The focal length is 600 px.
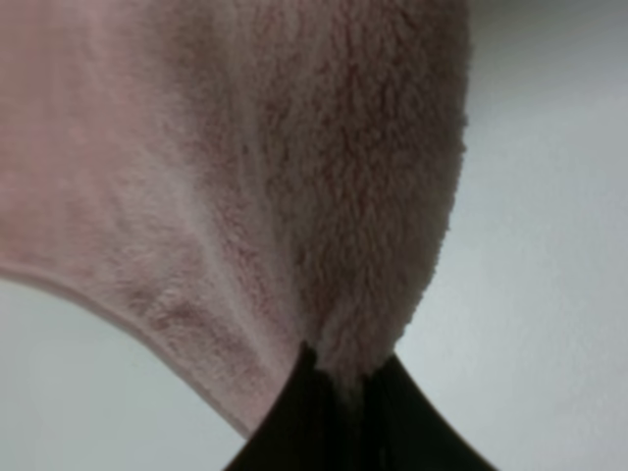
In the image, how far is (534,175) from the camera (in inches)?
8.18

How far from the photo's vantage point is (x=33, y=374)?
28.4cm

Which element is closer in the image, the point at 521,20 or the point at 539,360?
the point at 521,20

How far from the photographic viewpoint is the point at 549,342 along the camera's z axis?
22.8 cm

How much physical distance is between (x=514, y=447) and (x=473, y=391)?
3.1cm

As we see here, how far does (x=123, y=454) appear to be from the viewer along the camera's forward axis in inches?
11.48

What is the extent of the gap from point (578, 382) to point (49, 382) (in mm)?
233

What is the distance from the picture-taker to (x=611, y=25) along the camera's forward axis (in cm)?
18.7

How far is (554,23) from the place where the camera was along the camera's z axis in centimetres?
19.0

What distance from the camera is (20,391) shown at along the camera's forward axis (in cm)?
29.0

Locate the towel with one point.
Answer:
(246, 177)

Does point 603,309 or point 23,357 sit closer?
point 603,309

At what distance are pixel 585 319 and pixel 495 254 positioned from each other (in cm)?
4.1

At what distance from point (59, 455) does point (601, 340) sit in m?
0.256

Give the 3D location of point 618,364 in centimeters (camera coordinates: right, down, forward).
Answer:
(11.4, 5.0, 22.6)

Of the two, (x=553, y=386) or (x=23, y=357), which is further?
(x=23, y=357)

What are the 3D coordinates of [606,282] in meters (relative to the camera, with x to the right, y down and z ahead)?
(0.105, 0.018, 0.216)

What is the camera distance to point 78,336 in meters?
0.271
